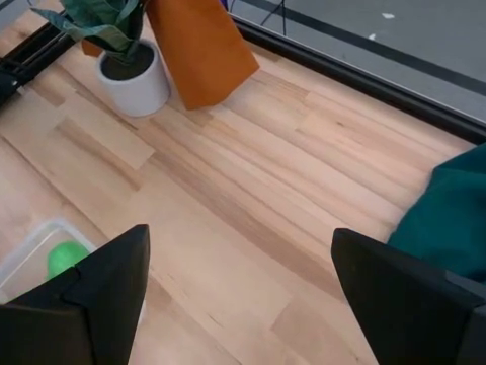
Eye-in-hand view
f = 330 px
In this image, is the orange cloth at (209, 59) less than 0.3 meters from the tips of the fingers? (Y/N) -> N
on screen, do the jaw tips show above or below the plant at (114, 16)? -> below
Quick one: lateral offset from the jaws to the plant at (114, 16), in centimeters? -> left: 12.4 centimeters
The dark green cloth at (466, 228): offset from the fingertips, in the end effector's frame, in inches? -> right: 10.4 inches, then down: 4.3 inches, then forward: 8.5 inches
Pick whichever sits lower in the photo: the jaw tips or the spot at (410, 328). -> the spot at (410, 328)
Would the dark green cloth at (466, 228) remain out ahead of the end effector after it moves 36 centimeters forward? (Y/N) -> N
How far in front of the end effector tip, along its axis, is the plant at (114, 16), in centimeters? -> 34.5 centimeters
